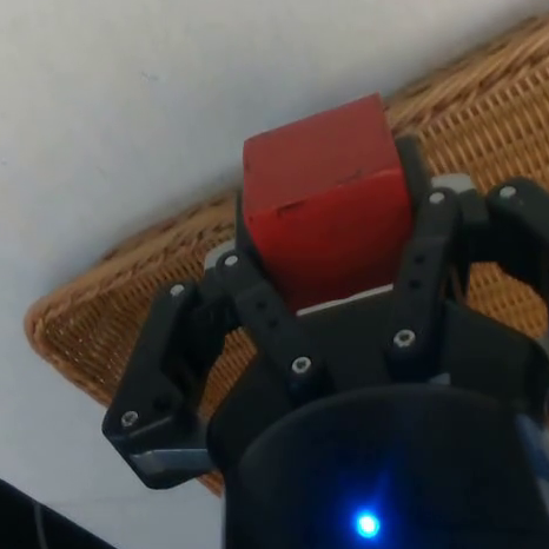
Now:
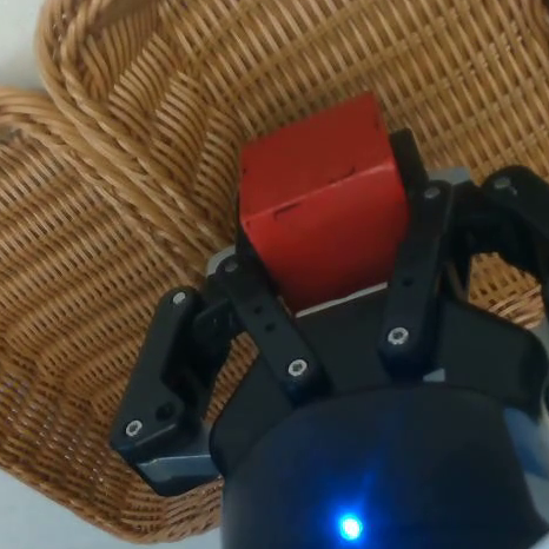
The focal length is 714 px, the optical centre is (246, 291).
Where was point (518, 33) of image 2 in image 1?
out of view
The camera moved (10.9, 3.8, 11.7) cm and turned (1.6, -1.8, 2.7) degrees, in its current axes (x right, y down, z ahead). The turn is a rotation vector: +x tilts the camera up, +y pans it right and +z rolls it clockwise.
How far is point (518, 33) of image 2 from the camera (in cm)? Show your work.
Same point in image 1: out of view, so can't triangulate
Estimated depth ≈ 29.7 cm
